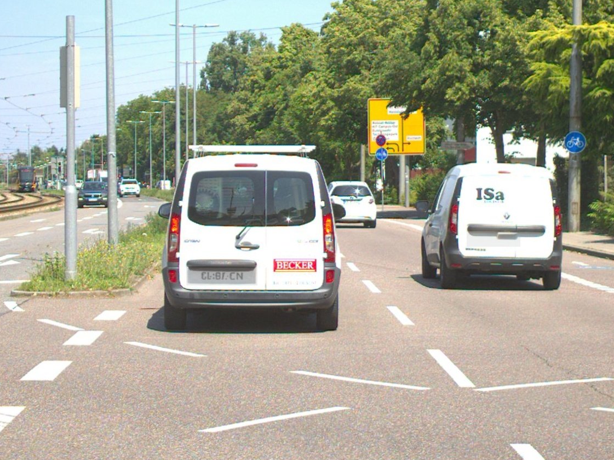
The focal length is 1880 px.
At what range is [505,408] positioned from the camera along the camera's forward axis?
40.7ft

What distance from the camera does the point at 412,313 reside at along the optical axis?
69.9 ft

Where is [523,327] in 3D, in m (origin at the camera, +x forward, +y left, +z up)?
(19.38, -2.23, -1.00)

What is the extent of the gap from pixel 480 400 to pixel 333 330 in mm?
5628

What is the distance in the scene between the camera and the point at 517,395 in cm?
1334

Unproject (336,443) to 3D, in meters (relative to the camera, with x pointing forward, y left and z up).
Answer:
(10.80, -0.17, -1.22)

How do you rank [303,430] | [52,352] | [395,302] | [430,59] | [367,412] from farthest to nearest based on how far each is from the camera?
[430,59]
[395,302]
[52,352]
[367,412]
[303,430]

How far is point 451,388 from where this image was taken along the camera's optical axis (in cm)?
1370

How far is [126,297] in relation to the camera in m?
23.6

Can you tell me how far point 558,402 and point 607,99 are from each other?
131 ft

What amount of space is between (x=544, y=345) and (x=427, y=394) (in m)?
4.22

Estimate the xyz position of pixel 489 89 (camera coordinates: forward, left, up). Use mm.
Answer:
(76844, -7502, 5720)

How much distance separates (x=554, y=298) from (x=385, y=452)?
14.0 m

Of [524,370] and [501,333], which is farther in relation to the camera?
[501,333]

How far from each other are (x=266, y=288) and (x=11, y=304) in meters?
5.68

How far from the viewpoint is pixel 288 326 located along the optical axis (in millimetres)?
19202

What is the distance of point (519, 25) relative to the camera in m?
77.9

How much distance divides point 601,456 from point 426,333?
8.21 m

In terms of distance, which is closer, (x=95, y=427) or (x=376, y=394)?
(x=95, y=427)

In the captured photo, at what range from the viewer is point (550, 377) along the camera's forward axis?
571 inches

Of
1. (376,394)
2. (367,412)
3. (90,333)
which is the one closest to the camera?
(367,412)

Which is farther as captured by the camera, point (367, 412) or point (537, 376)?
point (537, 376)

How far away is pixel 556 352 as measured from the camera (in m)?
16.6
